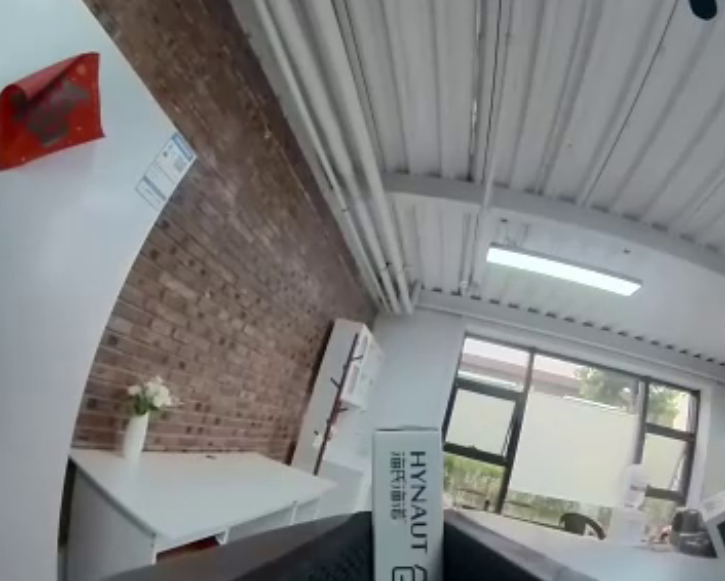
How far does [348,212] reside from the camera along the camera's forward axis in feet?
7.627

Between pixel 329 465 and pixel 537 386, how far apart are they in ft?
8.998

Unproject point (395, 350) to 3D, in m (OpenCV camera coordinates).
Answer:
(0.390, 0.715, 3.684)

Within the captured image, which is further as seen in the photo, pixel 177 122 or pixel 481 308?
pixel 481 308

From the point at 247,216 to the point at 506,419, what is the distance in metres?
3.429

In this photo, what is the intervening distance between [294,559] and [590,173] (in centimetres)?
231.7

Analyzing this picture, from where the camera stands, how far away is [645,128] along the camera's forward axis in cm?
123.9

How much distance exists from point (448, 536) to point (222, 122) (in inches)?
64.62

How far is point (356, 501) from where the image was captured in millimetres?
1931

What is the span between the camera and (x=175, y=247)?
122.1 centimetres

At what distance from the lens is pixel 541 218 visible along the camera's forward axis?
190.3cm

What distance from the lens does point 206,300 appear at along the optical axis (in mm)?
1410

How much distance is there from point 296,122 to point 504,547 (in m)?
2.044

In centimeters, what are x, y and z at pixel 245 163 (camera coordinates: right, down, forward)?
(-57.6, -63.6, 151.4)

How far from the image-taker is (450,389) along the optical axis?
334.8cm

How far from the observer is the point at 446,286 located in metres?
3.609

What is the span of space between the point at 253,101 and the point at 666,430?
5.287 m

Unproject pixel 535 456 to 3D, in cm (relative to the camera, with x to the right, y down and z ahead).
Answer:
(204.2, 192.6, 294.9)

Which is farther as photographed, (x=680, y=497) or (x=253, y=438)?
(x=680, y=497)

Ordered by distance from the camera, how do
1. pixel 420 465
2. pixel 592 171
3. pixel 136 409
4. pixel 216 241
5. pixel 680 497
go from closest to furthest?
pixel 420 465 → pixel 136 409 → pixel 216 241 → pixel 592 171 → pixel 680 497

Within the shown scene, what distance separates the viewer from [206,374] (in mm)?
1438

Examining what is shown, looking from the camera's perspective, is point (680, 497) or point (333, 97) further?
point (680, 497)

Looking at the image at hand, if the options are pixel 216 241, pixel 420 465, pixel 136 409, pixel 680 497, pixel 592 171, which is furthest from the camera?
pixel 680 497
